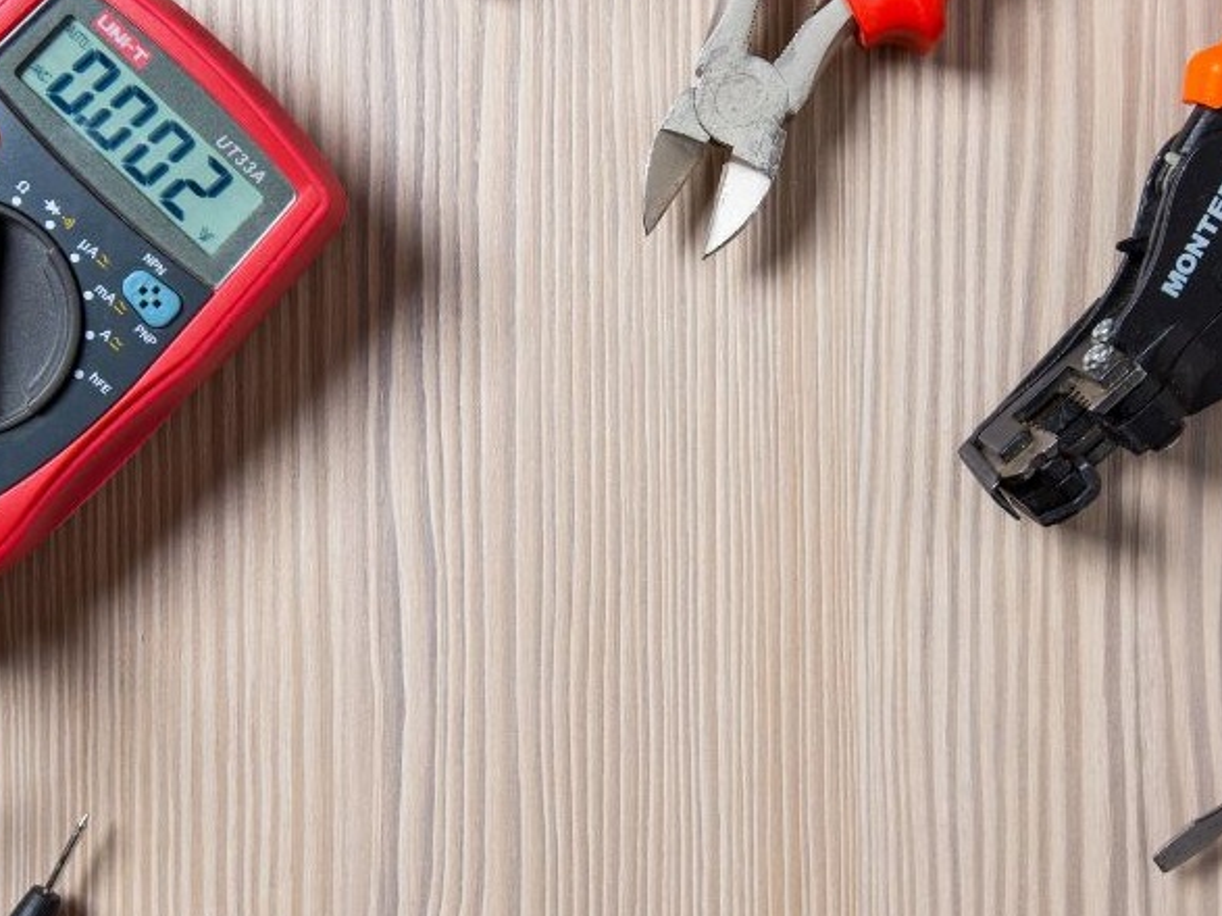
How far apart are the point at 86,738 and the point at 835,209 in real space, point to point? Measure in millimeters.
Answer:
approx 193 mm
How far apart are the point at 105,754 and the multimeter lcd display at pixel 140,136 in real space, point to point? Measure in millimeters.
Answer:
approx 132 mm
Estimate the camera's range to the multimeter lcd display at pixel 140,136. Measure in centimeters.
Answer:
Around 48.6 cm.
